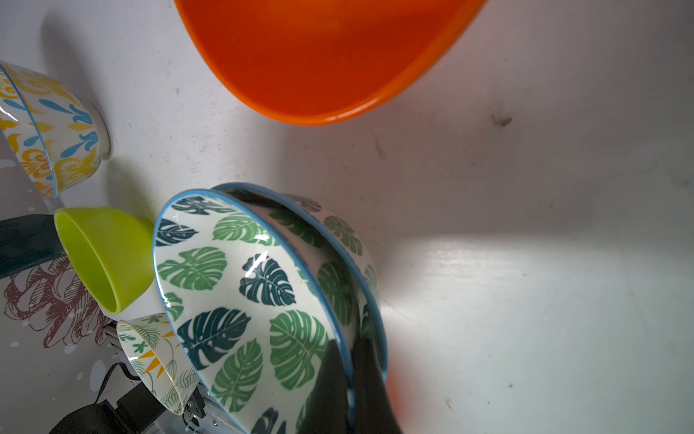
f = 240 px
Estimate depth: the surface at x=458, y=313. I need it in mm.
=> 132
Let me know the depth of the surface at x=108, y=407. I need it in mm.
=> 377
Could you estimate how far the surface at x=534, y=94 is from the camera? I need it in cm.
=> 8.9
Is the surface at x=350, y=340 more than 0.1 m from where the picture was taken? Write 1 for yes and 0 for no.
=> 0
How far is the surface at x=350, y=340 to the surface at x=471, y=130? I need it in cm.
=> 9.0
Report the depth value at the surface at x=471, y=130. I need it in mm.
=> 102
